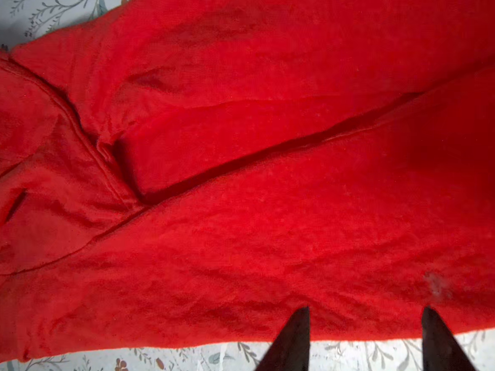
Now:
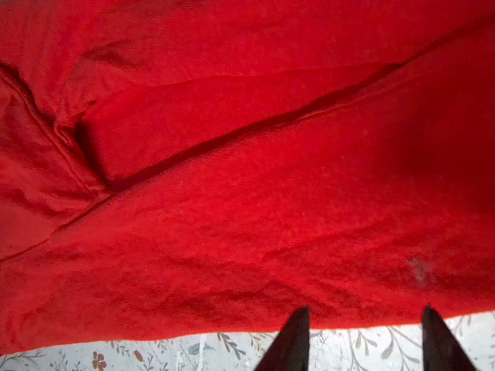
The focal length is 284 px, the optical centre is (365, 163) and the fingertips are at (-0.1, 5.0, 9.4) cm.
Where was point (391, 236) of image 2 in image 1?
[408, 252]
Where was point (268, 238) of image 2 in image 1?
[291, 252]
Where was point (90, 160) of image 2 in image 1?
[126, 175]
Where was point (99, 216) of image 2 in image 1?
[132, 227]
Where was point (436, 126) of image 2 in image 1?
[452, 150]
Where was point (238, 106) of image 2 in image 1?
[266, 127]
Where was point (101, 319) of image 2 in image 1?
[128, 326]
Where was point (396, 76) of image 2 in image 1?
[415, 104]
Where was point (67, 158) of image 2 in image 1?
[106, 172]
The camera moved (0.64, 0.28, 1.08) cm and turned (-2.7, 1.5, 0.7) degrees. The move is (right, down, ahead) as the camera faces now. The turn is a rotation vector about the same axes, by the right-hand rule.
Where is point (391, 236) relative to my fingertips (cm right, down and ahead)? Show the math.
Match in image 1: (408, 252)
Lens distortion: small
Corrected for the turn = (408, 252) rotated by (2.7, -1.5, -0.7) degrees = (401, 237)
Shift in x = 401 - 391 = 10 px
Pixels from centre = 401 - 365 = 36 px
Depth = (focal length × move right - pixels from centre × move ahead) / shift = (284 × 0.64 - 36 × 1.08) / 10 = (181.76 - 38.88) / 10 = 142.88 / 10 = 14.3 cm
Right of the camera ≈ 1.3 cm
Down from the camera ≈ 3.5 cm
From the fingertips = (right, down, depth) - fingertips = (1.3, 3.5, 14.3) - (-0.1, 5.0, 9.4) = (1.4, -1.5, 4.9) cm
Between the fingers? no
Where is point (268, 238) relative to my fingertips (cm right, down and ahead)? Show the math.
Match in image 1: (291, 252)
Lens distortion: small
Corrected for the turn = (291, 252) rotated by (2.7, -1.5, -0.7) degrees = (285, 239)
Shift in x = 285 - 268 = 17 px
Pixels from centre = 285 - 365 = -80 px
Depth = (focal length × move right - pixels from centre × move ahead) / shift = (284 × 0.64 - (-80) × 1.08) / 17 = (181.76 - (-86.4)) / 17 = 268.16 / 17 = 15.8 cm
Right of the camera ≈ -5.4 cm
Down from the camera ≈ 4.0 cm
From the fingertips = (right, down, depth) - fingertips = (-5.4, 4.0, 15.8) - (-0.1, 5.0, 9.4) = (-5.3, -1.0, 6.4) cm
Between the fingers? no
